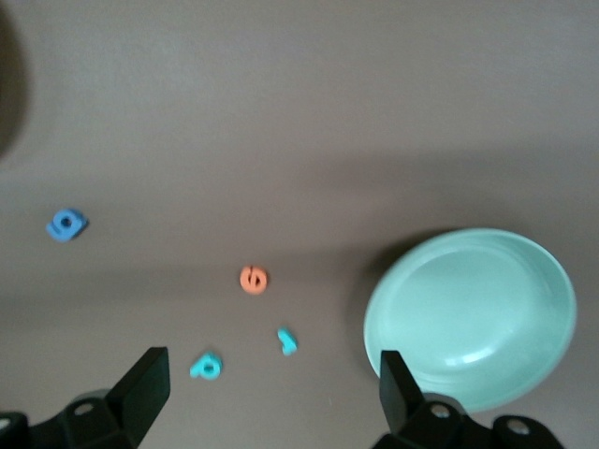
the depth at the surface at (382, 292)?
around 34.2 centimeters

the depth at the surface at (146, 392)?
around 12.7 centimeters

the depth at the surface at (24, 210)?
around 34.2 centimeters

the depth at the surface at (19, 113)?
around 31.5 centimeters

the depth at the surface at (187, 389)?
around 40.1 centimeters

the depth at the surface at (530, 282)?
around 34.9 centimeters

